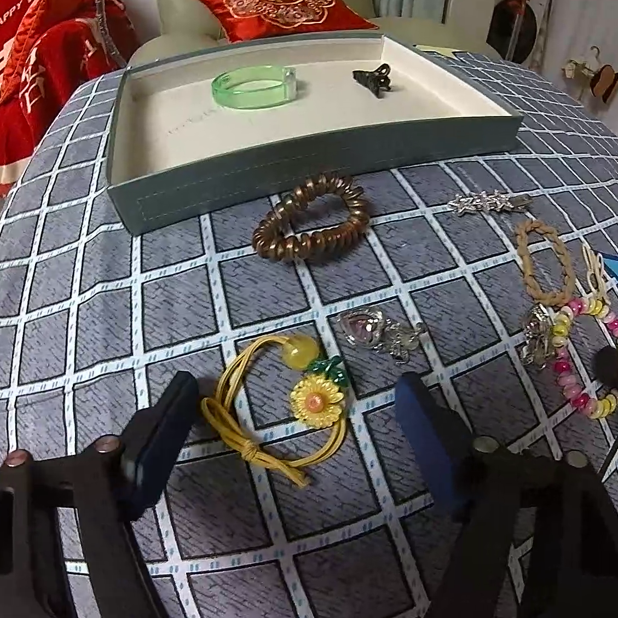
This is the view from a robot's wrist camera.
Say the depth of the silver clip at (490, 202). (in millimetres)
Its depth is about 179 millimetres.

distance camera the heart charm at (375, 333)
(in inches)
5.1 inches.

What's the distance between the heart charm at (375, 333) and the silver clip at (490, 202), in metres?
I get 0.123 metres.

